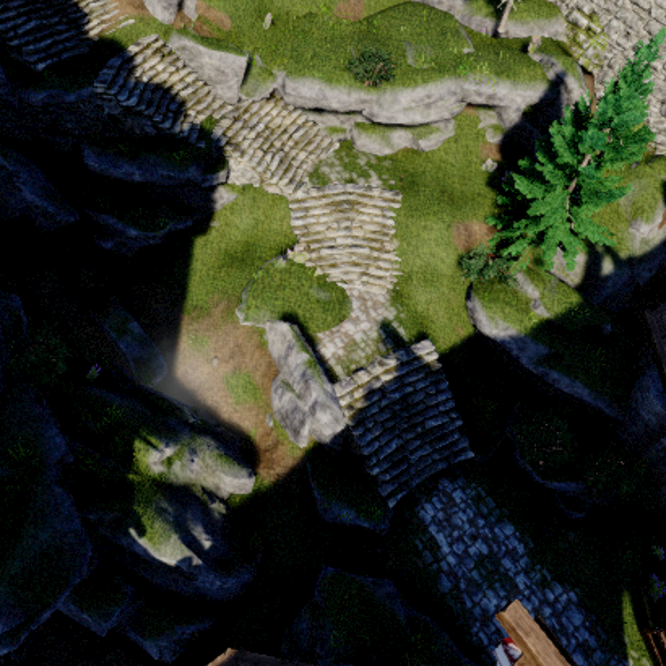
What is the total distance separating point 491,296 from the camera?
18977 millimetres

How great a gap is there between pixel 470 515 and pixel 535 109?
15.2m

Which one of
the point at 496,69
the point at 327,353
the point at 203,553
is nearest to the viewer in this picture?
the point at 203,553

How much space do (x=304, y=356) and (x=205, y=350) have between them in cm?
418

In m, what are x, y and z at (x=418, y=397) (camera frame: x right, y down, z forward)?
(2.80, 2.03, 17.93)

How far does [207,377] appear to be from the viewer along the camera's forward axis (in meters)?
18.5

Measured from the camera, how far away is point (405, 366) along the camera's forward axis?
1790cm

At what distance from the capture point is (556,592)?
17.0m

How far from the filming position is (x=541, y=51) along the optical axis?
1976cm

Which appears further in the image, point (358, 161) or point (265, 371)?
point (358, 161)

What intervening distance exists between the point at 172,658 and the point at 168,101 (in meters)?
17.2

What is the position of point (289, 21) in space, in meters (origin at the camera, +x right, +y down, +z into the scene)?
(-1.85, -13.36, 20.69)

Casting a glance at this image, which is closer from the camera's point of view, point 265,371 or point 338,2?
point 265,371

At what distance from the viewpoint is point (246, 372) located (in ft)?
59.7

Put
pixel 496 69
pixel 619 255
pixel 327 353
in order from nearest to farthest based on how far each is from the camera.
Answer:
pixel 327 353
pixel 496 69
pixel 619 255

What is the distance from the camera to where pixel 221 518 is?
53.4ft

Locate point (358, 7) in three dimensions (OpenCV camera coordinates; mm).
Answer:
(1140, -14723, 21822)

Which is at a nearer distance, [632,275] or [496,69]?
[496,69]

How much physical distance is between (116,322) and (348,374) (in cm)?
810

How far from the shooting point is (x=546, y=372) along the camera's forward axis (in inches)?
723

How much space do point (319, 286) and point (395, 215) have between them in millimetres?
4004

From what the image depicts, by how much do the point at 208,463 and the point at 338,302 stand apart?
689cm

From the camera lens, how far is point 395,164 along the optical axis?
2046 centimetres
